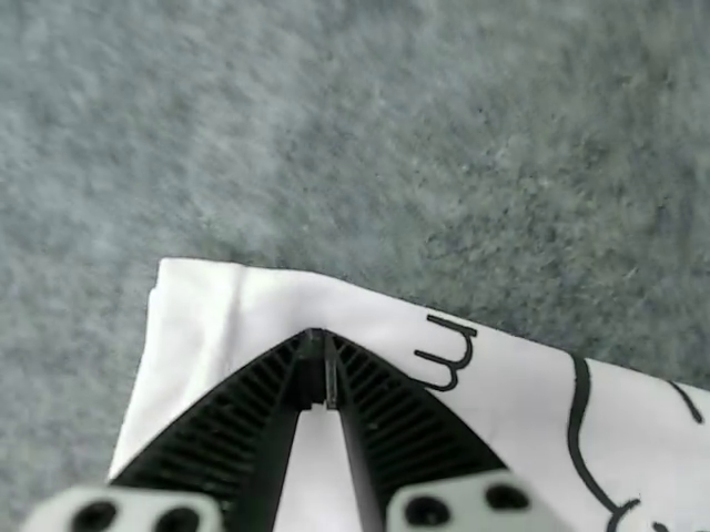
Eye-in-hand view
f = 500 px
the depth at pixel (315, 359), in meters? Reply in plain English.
Along the camera's viewing axis, pixel (315, 359) is 0.114 m out.
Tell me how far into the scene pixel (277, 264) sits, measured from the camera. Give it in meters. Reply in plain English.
Along the camera's viewing axis, pixel (277, 264) is 0.116 m out.
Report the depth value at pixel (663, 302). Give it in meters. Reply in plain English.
Looking through the camera, pixel (663, 302) is about 0.119 m away.
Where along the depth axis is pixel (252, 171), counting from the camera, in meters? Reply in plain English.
Pixel (252, 171) lies at roughly 0.112 m from the camera.
